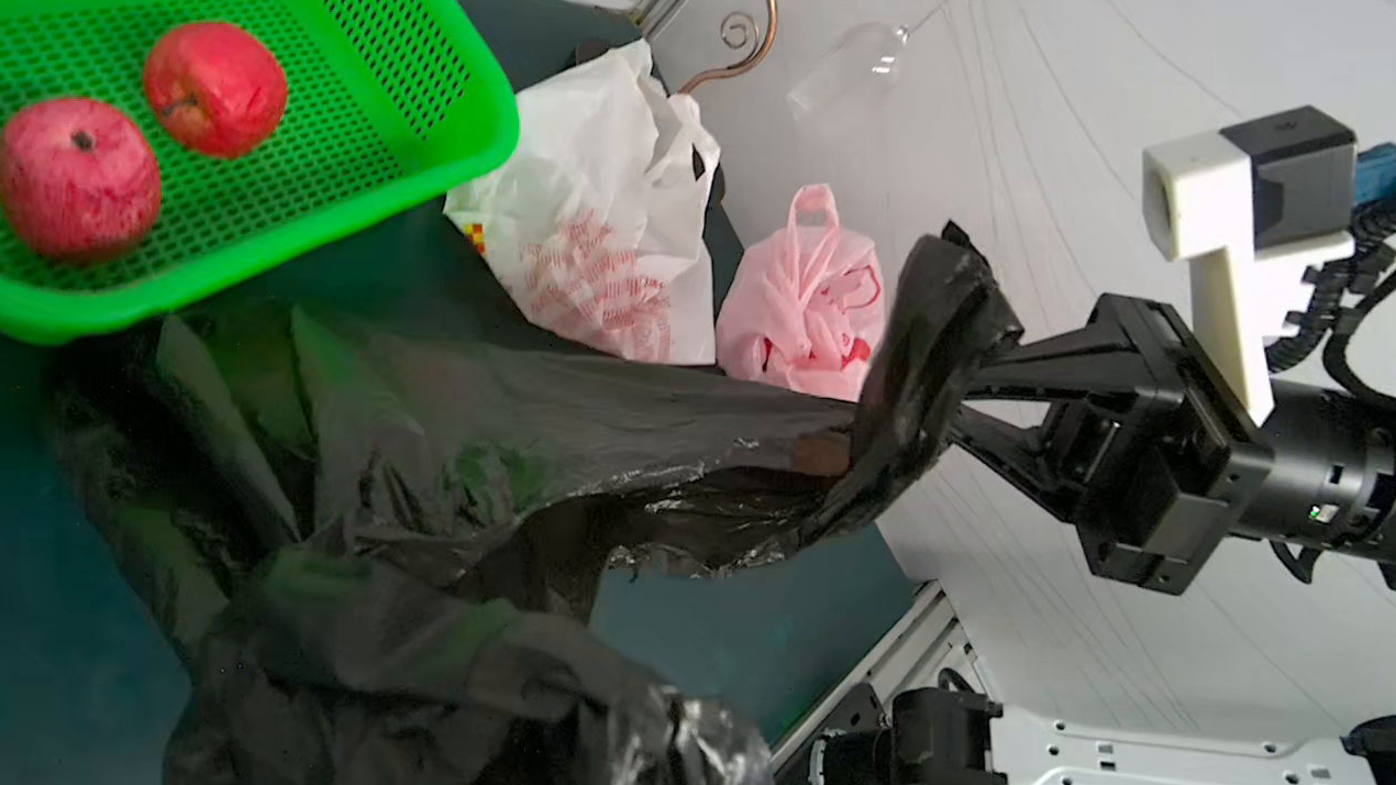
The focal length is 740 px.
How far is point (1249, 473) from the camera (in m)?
0.24
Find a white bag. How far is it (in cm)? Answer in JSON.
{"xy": [585, 220], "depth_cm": 56.6}
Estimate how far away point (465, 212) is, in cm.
55.3
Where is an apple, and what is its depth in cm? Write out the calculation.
Location: (211, 78)
Edge pixels: (169, 133), (260, 42)
Size in pixels = √((260 − 169)² + (133 − 42)²) = 129 px
True size ≈ 7.3 cm
Distance from the camera = focal length × true size ÷ size in pixels = 740 × 7.3 ÷ 129 = 41.9 cm
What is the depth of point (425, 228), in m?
0.56
